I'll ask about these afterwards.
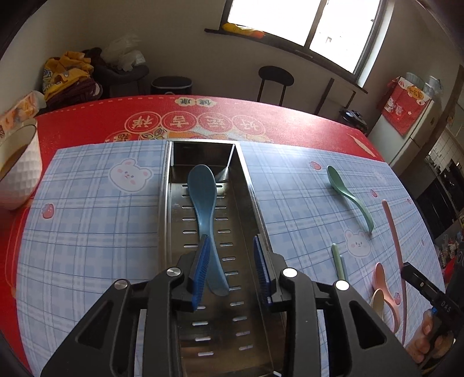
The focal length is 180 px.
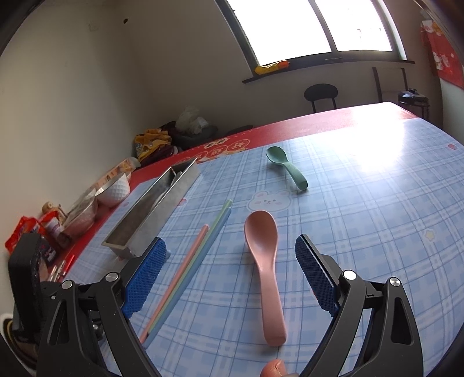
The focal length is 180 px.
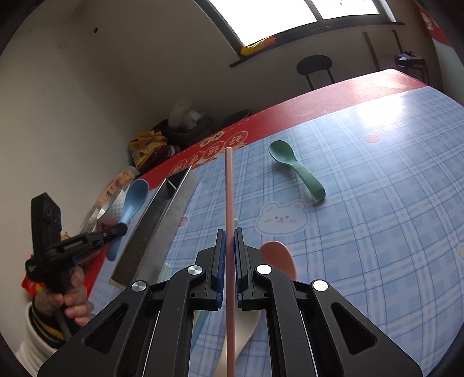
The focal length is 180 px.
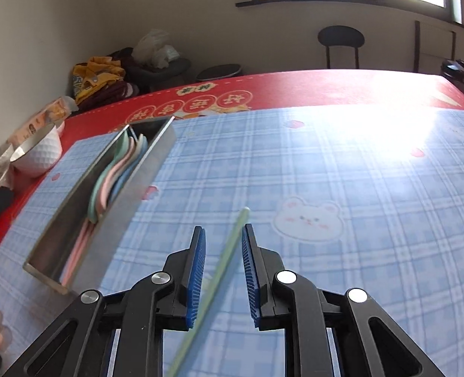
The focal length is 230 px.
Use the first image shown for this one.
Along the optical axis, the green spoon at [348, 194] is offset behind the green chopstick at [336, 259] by 8cm.
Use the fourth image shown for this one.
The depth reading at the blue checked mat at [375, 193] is 21cm.
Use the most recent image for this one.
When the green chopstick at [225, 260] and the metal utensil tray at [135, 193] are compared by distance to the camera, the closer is the green chopstick.
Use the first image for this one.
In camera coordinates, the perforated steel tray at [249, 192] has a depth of 19cm.
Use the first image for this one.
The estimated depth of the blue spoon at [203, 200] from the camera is 20cm.
